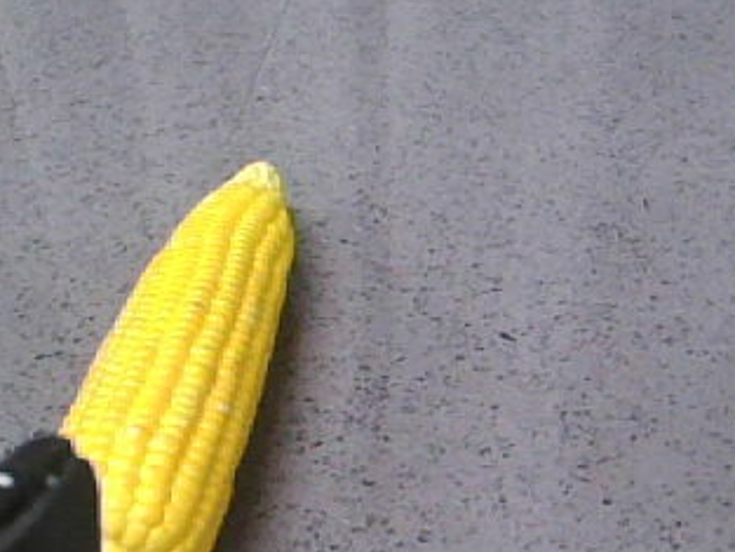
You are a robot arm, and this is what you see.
1. Compared with the surface at (3, 384), is the surface at (362, 196) farther from the camera? Write 1 for yes and 0 for no.
1
2. Do you think the surface at (515, 153) or the surface at (76, 304) is closer to the camera?
Looks like the surface at (76, 304).
3. distance from camera to the surface at (205, 135)?
I'd estimate 0.495 m.
4. depth of the surface at (644, 189)
Somewhere near 0.458 m.
5. Looking at this photo, what's the depth of the surface at (670, 292)?
About 0.409 m.
6. Say how far the surface at (362, 196) is from the surface at (644, 189).
Somewhere around 0.113 m.
7. Determine the distance from the surface at (205, 135) to the surface at (515, 153).
Around 0.132 m, point to point.
